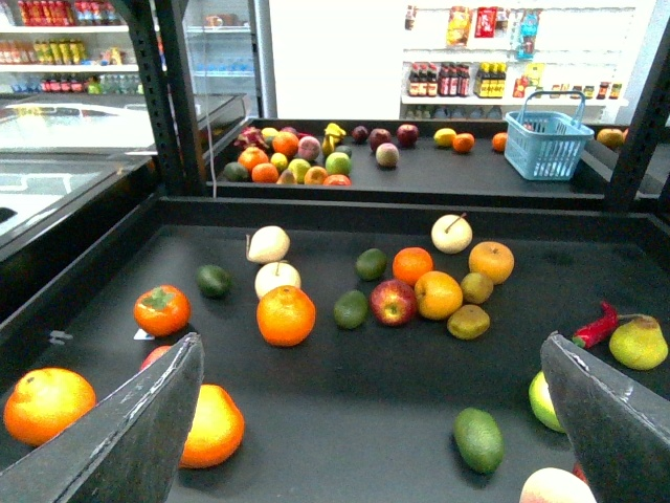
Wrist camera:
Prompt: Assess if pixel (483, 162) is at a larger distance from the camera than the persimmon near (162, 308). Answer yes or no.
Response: Yes

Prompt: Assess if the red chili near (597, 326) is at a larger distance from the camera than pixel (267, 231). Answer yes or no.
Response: No

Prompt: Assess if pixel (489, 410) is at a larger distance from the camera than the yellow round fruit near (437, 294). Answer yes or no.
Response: No

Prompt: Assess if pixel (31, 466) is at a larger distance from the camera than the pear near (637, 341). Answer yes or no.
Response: No

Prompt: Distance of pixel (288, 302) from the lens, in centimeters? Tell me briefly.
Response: The camera sees pixel (288, 302) at a depth of 65.3cm.

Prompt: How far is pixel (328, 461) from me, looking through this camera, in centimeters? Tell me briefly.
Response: From the viewpoint of this photo, pixel (328, 461) is 51.9cm away.

